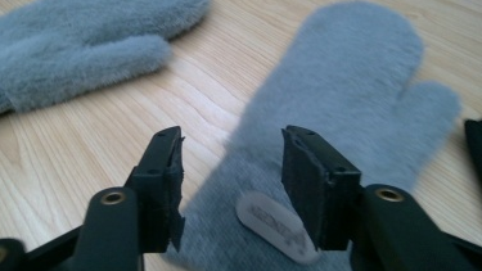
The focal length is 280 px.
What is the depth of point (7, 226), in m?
0.152
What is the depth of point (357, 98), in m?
0.176
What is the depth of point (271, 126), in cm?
16.9
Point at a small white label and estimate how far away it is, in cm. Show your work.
Pixel: (274, 225)
Edge pixels: (239, 198), (319, 254)
Apparent span = √((319 - 239)² + (254 - 198)²) = 98 px
Actual span ≈ 4.6 cm
Distance from the camera = focal length · actual span / apparent span = 280 · 4.6 / 98 = 13.1 cm
